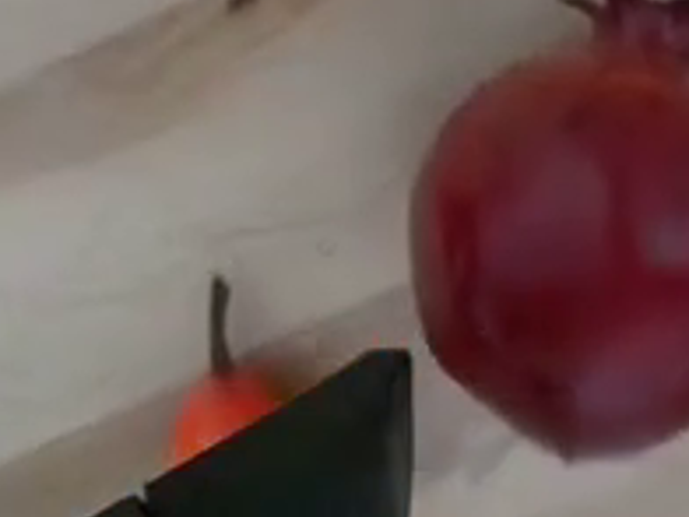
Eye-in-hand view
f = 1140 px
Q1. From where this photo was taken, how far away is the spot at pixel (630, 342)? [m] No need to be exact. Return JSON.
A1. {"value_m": 0.11}

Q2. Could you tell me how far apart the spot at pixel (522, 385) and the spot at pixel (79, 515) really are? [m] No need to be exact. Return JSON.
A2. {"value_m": 0.09}

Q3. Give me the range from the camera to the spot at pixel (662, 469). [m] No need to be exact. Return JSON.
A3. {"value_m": 0.17}

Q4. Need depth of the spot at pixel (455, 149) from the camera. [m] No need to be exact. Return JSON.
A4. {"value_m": 0.13}

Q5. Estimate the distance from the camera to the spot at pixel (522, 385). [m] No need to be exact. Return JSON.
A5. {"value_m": 0.12}

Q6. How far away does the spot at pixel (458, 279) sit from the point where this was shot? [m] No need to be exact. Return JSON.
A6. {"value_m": 0.12}

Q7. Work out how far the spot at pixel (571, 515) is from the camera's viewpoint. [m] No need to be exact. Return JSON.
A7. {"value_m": 0.18}

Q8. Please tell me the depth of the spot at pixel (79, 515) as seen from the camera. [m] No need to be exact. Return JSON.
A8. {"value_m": 0.18}

